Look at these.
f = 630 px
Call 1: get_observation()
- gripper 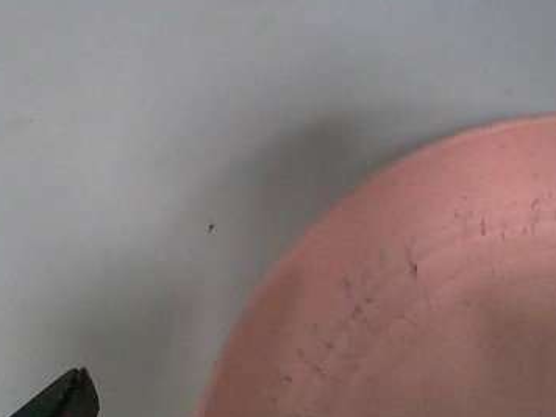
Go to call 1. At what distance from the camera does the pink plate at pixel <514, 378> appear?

167 mm.

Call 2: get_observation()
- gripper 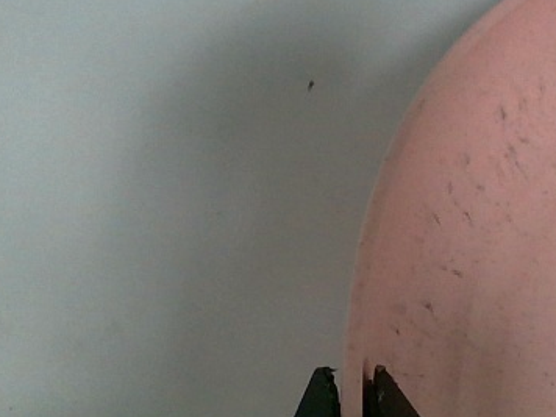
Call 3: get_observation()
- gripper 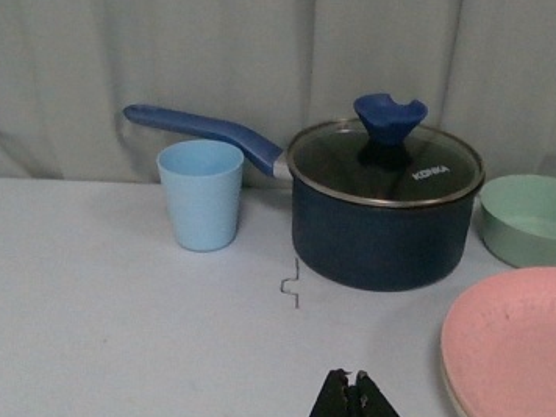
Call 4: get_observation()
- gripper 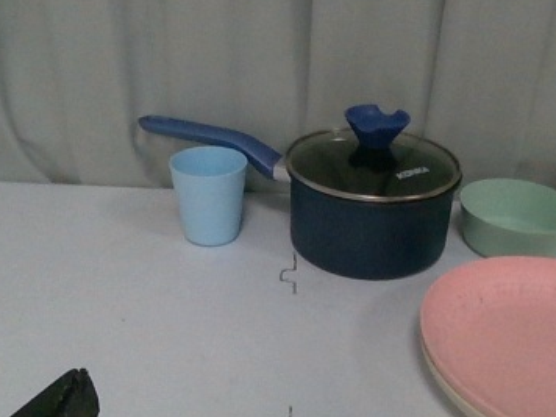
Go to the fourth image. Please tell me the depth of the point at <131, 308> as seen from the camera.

542 mm.

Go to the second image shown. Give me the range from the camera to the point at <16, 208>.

141 mm.

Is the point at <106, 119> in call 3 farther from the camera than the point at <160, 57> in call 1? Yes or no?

Yes.

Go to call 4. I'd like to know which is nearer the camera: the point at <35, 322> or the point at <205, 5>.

The point at <35, 322>.

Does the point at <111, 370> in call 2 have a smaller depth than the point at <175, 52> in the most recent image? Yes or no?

Yes.

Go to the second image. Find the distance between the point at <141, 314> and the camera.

134 mm.

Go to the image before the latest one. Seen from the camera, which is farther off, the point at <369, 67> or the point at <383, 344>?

The point at <369, 67>.

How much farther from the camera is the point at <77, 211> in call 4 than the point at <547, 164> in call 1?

516 mm.

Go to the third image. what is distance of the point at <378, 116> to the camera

518 mm.

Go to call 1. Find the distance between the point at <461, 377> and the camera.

167 mm.

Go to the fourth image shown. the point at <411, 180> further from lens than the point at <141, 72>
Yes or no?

No.

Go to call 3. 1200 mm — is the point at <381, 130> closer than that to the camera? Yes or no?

Yes.

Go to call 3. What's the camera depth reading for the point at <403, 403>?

412 mm.

